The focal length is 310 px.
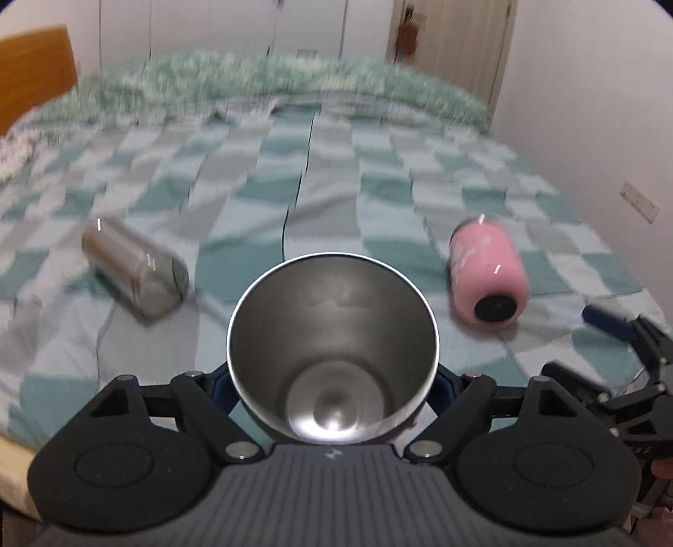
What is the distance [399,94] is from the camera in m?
0.850

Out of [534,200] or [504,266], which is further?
[534,200]

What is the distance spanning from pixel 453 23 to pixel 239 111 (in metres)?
1.831

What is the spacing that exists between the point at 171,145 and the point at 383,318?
70.3cm

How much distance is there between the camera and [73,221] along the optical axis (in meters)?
0.382

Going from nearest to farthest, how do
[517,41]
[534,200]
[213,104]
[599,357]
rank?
1. [599,357]
2. [534,200]
3. [213,104]
4. [517,41]

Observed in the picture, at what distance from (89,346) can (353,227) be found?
0.349 meters

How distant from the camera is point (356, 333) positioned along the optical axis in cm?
15.0

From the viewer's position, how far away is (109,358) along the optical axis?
8.71 inches

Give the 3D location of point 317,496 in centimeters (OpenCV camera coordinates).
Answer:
(-0.3, 4.0, 4.8)

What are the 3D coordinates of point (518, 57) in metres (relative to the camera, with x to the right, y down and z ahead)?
(1.351, -1.639, 1.565)

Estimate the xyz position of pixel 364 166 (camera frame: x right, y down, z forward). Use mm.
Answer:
(56, -218, 573)

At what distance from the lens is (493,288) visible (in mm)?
270

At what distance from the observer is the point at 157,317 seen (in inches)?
10.61

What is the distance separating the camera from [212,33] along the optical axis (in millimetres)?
1431

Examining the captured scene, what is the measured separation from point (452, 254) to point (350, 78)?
0.785 m

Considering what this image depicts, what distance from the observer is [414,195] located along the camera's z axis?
1.686 ft

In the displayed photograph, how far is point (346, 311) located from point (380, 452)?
3.54 inches

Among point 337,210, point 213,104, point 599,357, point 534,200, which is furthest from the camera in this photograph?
point 213,104

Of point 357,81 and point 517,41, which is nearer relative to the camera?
point 357,81

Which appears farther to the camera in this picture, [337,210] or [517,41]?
[517,41]

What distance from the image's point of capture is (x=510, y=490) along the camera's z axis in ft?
0.138

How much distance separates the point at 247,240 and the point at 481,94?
2.359 metres
